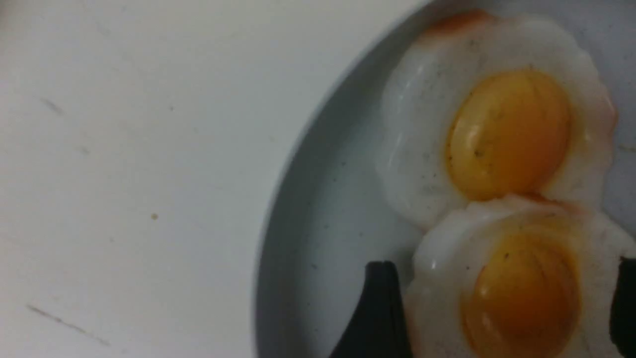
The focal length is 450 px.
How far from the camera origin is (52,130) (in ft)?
0.38

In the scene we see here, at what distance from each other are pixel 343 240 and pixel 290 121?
0.04 m

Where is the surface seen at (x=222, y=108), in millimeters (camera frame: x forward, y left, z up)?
(122, 28, 21)

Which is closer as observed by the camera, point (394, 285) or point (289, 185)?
point (394, 285)

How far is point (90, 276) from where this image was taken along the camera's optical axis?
0.12 meters

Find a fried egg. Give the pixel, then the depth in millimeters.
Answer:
[521,293], 124 millimeters

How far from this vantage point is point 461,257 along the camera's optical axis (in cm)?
12.2

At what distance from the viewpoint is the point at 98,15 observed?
0.367ft

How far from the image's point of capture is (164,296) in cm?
12.8

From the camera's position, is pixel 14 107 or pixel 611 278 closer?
pixel 14 107

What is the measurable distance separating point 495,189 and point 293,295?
0.215ft

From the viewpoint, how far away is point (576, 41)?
13.1cm

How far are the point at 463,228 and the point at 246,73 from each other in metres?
0.07

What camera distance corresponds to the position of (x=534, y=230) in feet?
0.41

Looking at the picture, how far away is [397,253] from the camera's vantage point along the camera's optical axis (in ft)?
0.43

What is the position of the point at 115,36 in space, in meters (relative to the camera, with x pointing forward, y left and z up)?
(0.114, 0.053, 0.038)

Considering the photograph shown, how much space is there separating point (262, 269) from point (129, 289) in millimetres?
36
